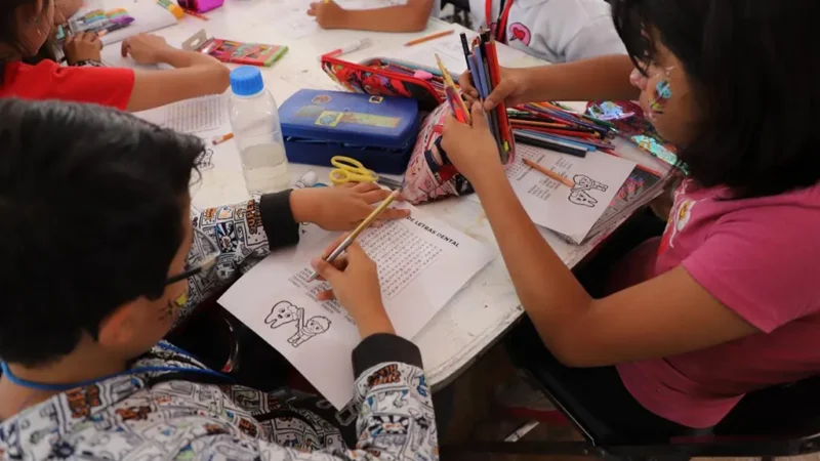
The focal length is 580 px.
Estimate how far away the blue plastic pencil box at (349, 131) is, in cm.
99.9
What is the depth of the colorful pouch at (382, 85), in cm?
103.7
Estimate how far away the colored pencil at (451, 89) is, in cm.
91.6
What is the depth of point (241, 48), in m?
1.354
